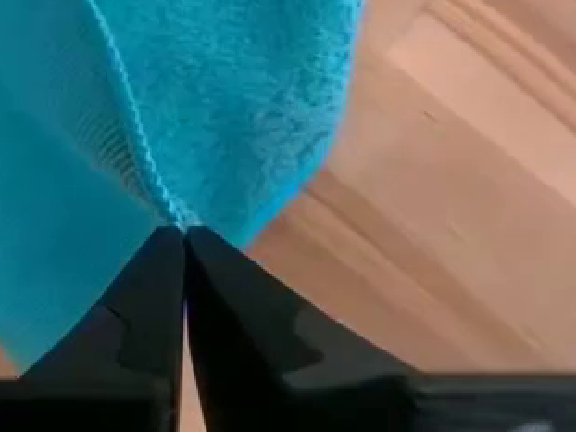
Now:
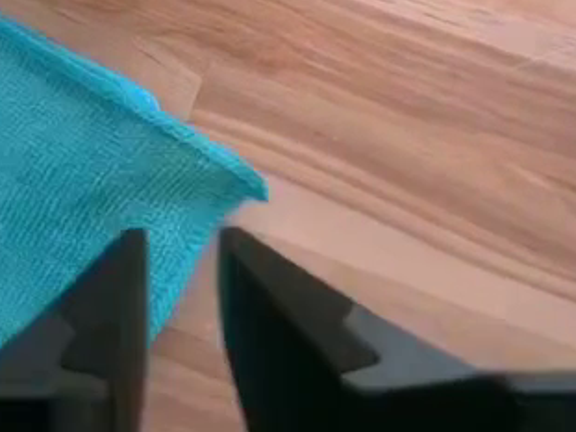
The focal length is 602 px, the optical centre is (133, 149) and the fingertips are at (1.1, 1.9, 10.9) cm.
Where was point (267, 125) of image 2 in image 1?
[521, 21]
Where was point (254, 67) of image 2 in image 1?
out of view
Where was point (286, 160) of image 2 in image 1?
[524, 62]
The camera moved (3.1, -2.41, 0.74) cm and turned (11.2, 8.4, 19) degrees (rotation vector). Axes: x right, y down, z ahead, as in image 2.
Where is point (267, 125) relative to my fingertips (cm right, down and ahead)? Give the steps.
Same point in image 1: (521, 21)
Lens distortion: small
Corrected for the turn = (521, 21) rotated by (-11.2, -8.4, -19) degrees = (359, 51)
Shift in x = 359 - 267 = 92 px
Pixels from centre = 359 - 133 = 226 px
Depth = (focal length · move right - pixels from centre · move ahead) / shift = (602 · 3.1 - 226 · 0.74) / 92 = (1866.2 - 167.24) / 92 = 1698.96 / 92 = 18.5 cm
Right of the camera = (x - centre x) · depth / focal length = (267 - 133) · 18.5 / 602 = 4.1 cm
Down from the camera = (y - centre y) · depth / focal length = (125 - 149) · 18.5 / 602 = -0.7 cm
From the fingertips = (right, down, depth) - fingertips = (4.1, -0.7, 18.5) - (1.1, 1.9, 10.9) = (3.0, -2.6, 7.6) cm
Between the fingers? no
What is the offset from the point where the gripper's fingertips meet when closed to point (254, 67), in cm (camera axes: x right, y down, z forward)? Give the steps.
Same point in image 1: out of view, so can't triangulate
Estimated depth ≈ 18.4 cm
Right of the camera = (x - centre x) · depth / focal length = (254 - 133) · 18.4 / 602 = 3.7 cm
Down from the camera = (y - centre y) · depth / focal length = (67 - 149) · 18.4 / 602 = -2.5 cm
From the fingertips = (right, down, depth) - fingertips = (3.7, -2.5, 18.4) - (1.1, 1.9, 10.9) = (2.6, -4.4, 7.5) cm
Between the fingers? no
